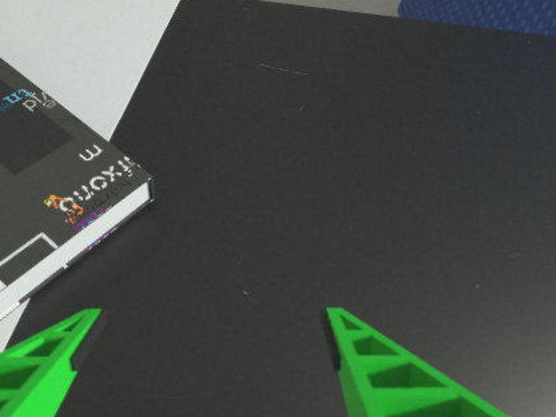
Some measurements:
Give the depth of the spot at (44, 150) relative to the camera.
22.9 centimetres.
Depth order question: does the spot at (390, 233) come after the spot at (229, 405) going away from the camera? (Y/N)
Y.
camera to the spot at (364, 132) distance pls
31.1 centimetres.
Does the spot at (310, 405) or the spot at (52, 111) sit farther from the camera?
The spot at (52, 111).
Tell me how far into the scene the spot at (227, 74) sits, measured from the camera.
32.2 centimetres.
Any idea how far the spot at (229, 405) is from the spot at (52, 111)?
18.2 centimetres.
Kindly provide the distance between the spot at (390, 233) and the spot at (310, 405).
11.1 centimetres.
